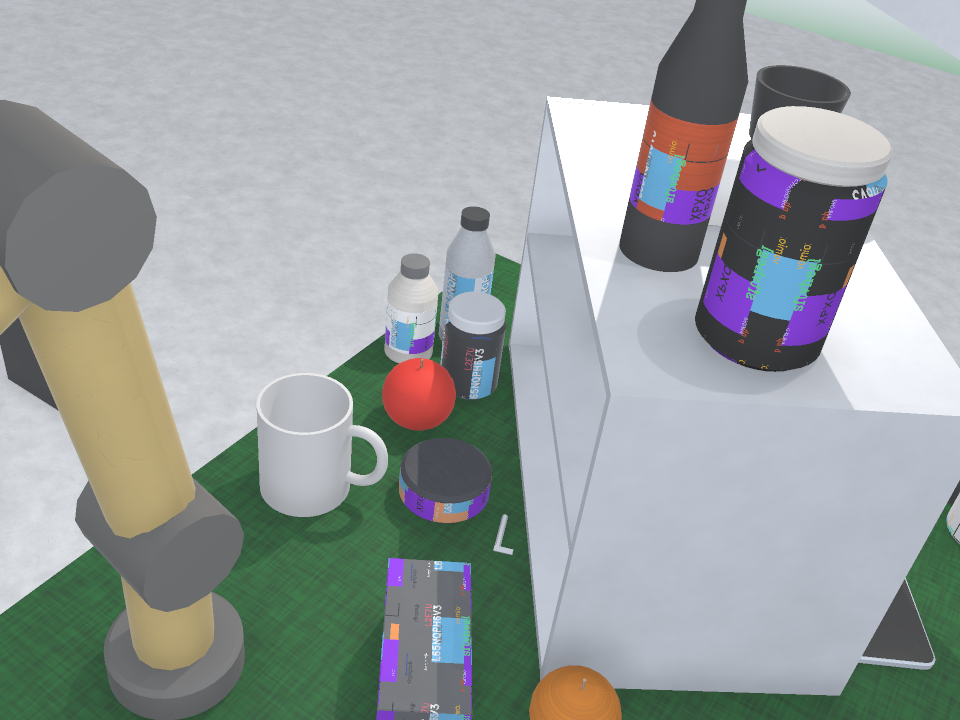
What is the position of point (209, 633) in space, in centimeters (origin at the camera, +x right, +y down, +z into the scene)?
(-19.9, 20.1, 73.4)

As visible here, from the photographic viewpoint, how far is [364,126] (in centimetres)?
368.2

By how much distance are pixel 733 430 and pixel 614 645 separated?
22.4 centimetres

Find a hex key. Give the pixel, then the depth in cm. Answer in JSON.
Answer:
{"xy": [500, 537], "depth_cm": 89.9}

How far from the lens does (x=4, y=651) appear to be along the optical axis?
761 millimetres

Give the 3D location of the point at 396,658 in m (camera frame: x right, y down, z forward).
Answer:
(-0.059, 0.211, 0.708)

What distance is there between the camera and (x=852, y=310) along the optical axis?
0.71 metres

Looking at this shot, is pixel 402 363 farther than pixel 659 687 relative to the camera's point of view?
Yes

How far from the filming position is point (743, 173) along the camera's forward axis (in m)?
0.59

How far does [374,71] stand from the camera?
13.441ft

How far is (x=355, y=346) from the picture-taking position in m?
2.63

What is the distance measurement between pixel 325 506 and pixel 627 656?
11.86 inches

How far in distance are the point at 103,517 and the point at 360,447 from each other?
0.35 m

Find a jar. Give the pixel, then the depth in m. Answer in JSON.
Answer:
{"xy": [791, 236], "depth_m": 0.578}

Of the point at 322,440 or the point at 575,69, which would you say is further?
the point at 575,69

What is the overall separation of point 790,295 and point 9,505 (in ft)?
6.29

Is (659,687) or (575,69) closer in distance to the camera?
(659,687)

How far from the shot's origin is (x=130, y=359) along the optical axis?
0.55m

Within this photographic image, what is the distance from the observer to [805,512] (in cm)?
67.5
